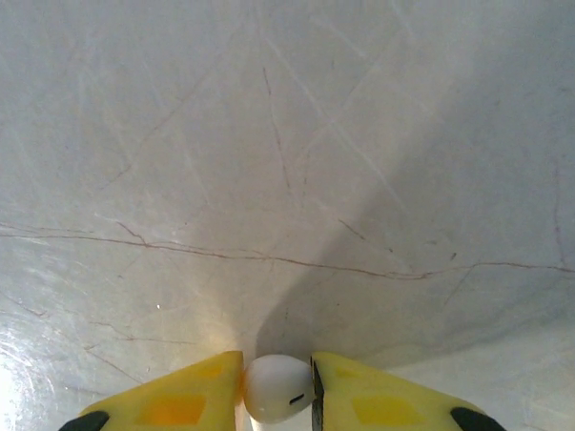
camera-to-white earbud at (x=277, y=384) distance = 3.3 inches
